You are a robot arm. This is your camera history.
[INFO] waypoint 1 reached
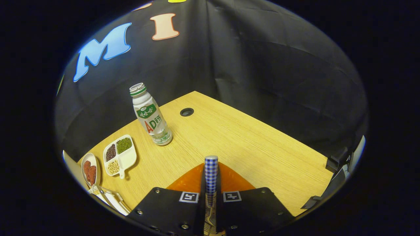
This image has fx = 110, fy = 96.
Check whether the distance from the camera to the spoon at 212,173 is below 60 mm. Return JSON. {"estimate": false}
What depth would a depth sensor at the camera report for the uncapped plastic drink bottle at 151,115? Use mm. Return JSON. {"estimate_mm": 206}
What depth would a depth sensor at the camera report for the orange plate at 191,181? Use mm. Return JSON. {"estimate_mm": 92}
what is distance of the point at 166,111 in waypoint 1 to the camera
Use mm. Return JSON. {"estimate_mm": 420}
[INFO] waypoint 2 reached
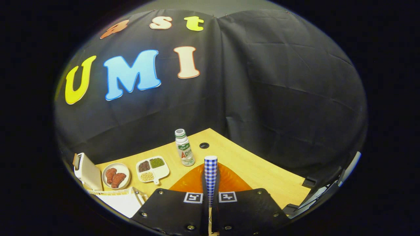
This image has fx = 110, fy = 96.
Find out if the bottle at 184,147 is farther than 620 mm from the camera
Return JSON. {"estimate": false}
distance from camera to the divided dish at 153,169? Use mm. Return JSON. {"estimate_mm": 380}
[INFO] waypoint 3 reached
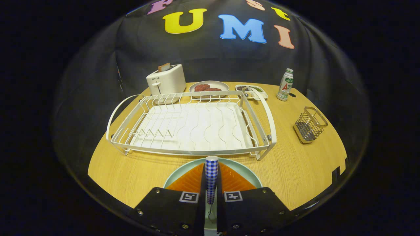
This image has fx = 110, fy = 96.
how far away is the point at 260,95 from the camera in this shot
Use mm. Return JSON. {"estimate_mm": 227}
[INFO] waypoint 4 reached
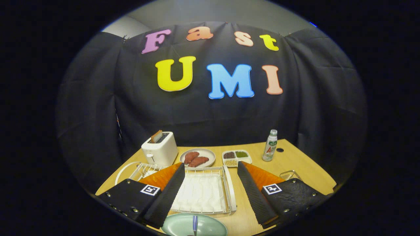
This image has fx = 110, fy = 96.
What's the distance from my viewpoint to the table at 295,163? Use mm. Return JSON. {"estimate_mm": 404}
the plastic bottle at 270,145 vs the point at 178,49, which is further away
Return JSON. {"estimate": "point at 178,49"}
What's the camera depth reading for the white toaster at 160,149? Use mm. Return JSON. {"estimate_mm": 428}
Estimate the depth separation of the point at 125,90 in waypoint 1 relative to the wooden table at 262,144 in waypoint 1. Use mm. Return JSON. {"estimate_mm": 129}
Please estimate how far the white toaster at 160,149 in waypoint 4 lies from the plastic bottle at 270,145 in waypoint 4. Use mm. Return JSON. {"estimate_mm": 519}
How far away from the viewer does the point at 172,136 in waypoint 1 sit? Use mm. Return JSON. {"estimate_mm": 297}
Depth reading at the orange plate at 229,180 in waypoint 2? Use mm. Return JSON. {"estimate_mm": 95}
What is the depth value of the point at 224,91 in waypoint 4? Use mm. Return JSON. {"estimate_mm": 767}
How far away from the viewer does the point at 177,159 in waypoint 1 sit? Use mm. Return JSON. {"estimate_mm": 245}
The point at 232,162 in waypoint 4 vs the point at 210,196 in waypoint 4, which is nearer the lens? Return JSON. {"estimate": "point at 210,196 in waypoint 4"}
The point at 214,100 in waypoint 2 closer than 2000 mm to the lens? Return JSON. {"estimate": true}
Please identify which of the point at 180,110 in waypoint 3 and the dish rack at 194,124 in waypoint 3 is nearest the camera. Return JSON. {"estimate": "dish rack at 194,124 in waypoint 3"}
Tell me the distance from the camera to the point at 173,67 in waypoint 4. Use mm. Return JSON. {"estimate_mm": 701}
